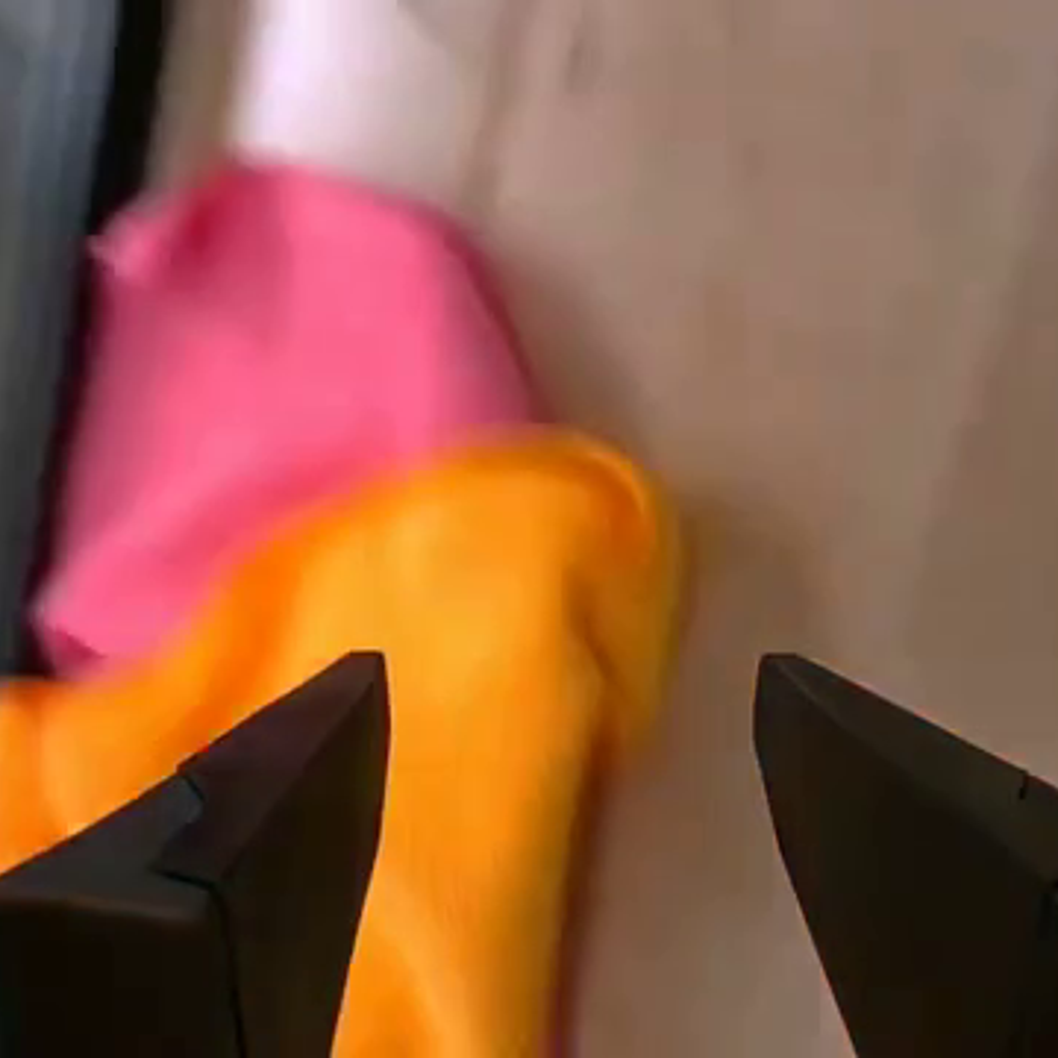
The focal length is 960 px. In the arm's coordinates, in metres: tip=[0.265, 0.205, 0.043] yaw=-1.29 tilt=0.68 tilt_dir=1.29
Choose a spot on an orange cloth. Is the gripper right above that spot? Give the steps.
Orange cloth: at (486, 568)
Going straight down, the gripper lands at: (740, 656)
Gap right in the image ≈ -0.037 m
Gap up in the image ≈ 0.014 m
Image right, in the arm's axes = (cos(yaw), sin(yaw)) = (cos(-1.29), sin(-1.29)) = (0.277, -0.961)
Image up, in the arm's axes = (-sin(yaw), cos(yaw)) = (0.961, 0.277)
Move = gap right × image right + gap up × image up = -0.037 × (0.277, -0.961) + 0.014 × (0.961, 0.277) = (0.003, 0.039) m
Target = tip + move = (0.265, 0.205) + (0.003, 0.039) = (0.268, 0.244) m
Length of the move = √(0.003² + 0.039²) = 0.039 m
Lined up (within 0.02 m)? 0.039 ≥ 0.02, so no
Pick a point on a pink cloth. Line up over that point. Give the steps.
Pink cloth: at (304, 357)
Going straight down, the gripper lands at: (740, 656)
Gap right in the image ≈ -0.083 m
Gap up in the image ≈ 0.054 m
Image right, in the arm's axes = (cos(yaw), sin(yaw)) = (cos(-1.29), sin(-1.29)) = (0.277, -0.961)
Image up, in the arm's axes = (-sin(yaw), cos(yaw)) = (0.961, 0.277)
Move = gap right × image right + gap up × image up = -0.083 × (0.277, -0.961) + 0.054 × (0.961, 0.277) = (0.029, 0.095) m
Target = tip + move = (0.265, 0.205) + (0.029, 0.095) = (0.294, 0.300) m
Length of the move = √(0.029² + 0.095²) = 0.099 m
Lined up to begin with (within 0.02 m)? 0.099 ≥ 0.02, so no
